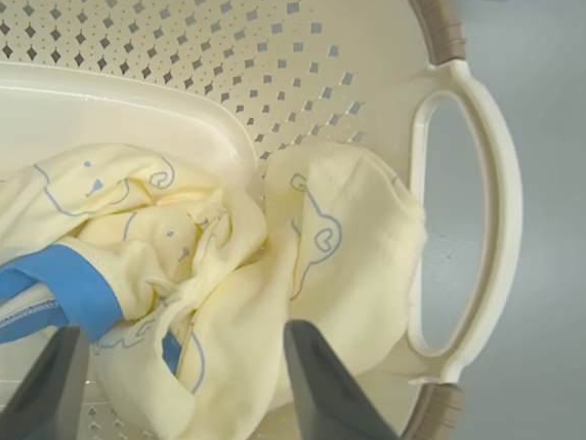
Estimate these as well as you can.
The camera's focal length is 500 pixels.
Which one is closer up, the clothes at pixel (158, 238) or pixel (577, 7)?
=> The clothes at pixel (158, 238)
Which of these is closer to the viewer: pixel (264, 199) or pixel (115, 296)?
=> Pixel (115, 296)
Which is nearer in depth, pixel (150, 296) or pixel (556, 410)?
=> Pixel (150, 296)
Pixel (113, 196): more than 36 cm from the lens or not?
=> No
How much is the distance from pixel (577, 7) to the clothes at pixel (158, 238)? (in centimetres) Round it.
=> 36 cm
